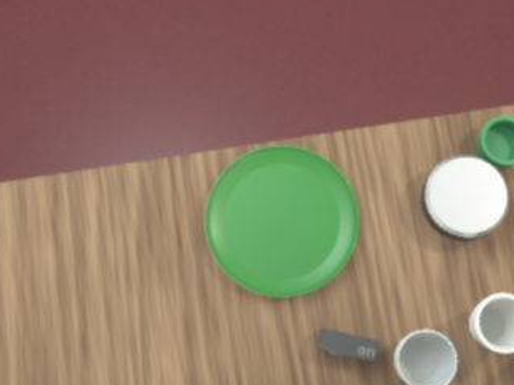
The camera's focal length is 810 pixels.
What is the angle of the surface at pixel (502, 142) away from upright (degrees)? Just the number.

90

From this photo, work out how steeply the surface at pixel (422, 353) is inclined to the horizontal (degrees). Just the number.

0

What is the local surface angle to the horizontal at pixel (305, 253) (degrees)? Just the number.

0

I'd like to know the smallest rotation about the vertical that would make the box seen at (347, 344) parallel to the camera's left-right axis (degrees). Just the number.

13

